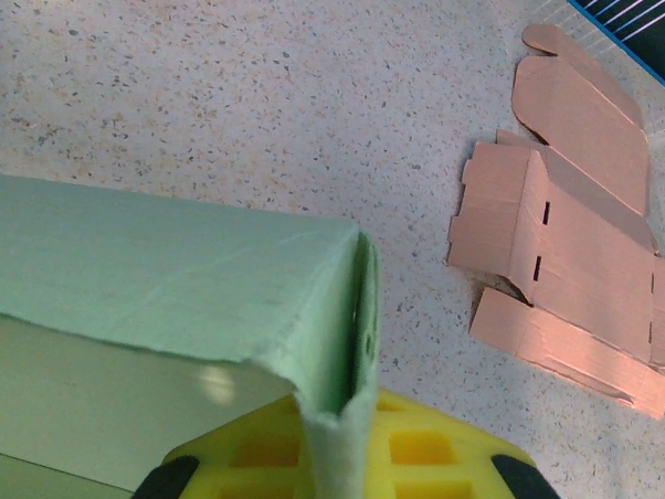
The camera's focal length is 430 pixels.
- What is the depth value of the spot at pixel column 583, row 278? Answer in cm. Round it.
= 33
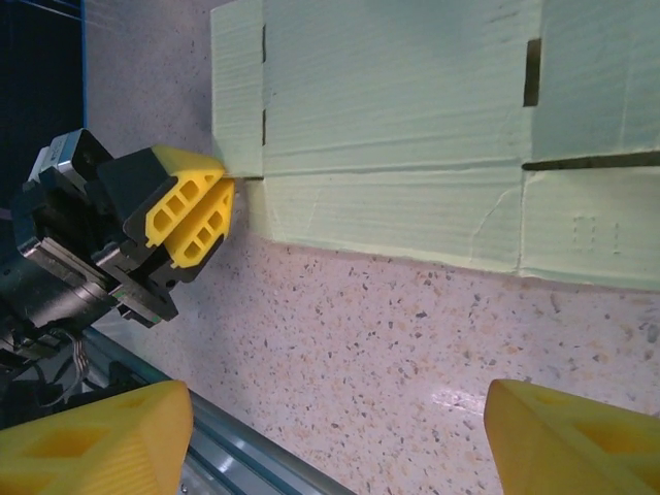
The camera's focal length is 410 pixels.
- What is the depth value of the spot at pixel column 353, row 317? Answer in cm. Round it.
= 20
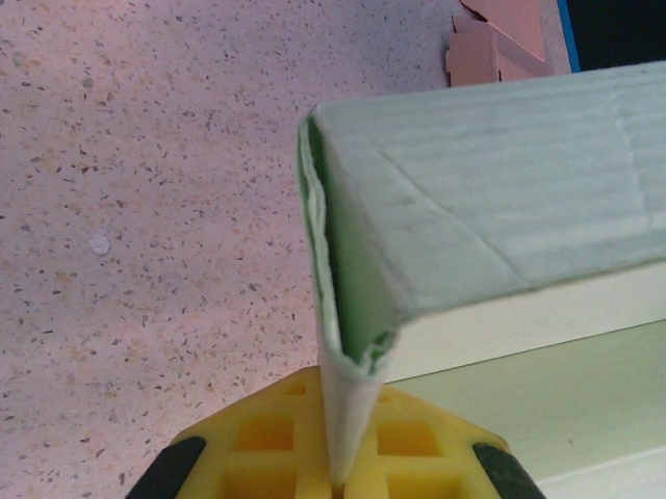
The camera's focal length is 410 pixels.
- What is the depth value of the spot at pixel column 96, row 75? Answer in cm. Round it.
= 18
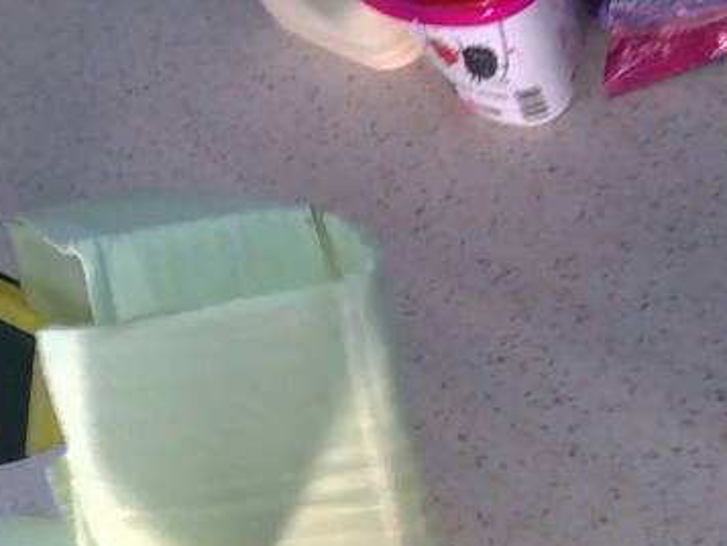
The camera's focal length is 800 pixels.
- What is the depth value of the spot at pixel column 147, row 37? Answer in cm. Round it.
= 52
